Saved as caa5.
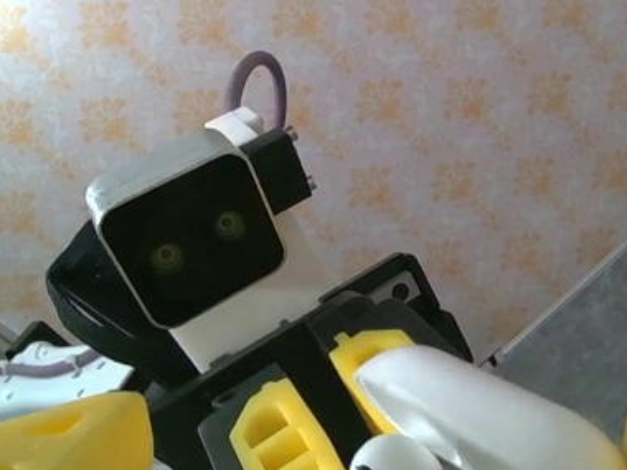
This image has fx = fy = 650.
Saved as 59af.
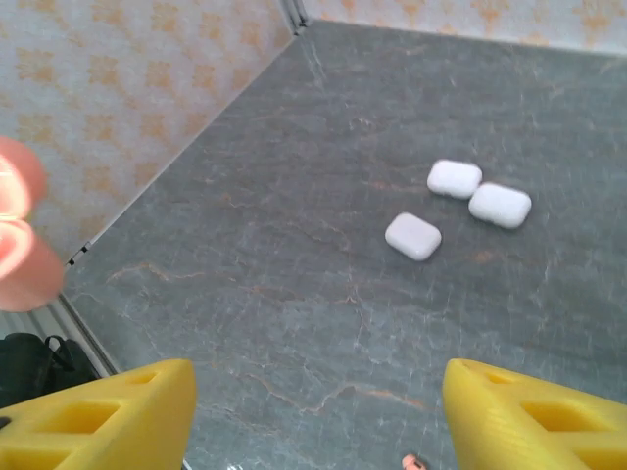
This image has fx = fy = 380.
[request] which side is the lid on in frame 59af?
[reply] left
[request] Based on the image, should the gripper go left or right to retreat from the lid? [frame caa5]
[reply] left
